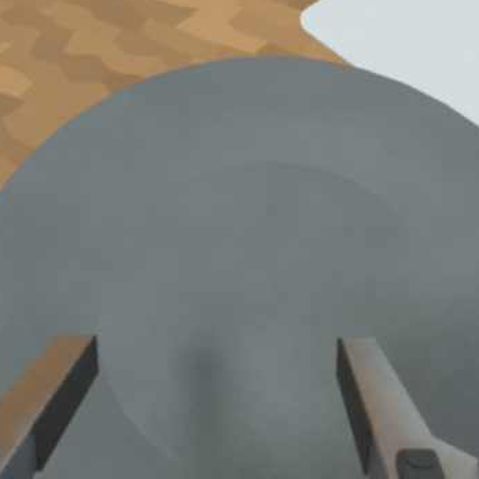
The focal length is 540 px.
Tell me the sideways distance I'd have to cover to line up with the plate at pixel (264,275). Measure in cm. Just about 1.4 centimetres to the right.
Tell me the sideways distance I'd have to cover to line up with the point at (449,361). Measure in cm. Just about 9.1 centimetres to the right.
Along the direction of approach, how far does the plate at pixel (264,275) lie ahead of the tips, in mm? 105 millimetres or so.
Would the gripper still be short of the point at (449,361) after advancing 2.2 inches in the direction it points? Yes
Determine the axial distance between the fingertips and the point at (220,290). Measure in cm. 10.0 centimetres.
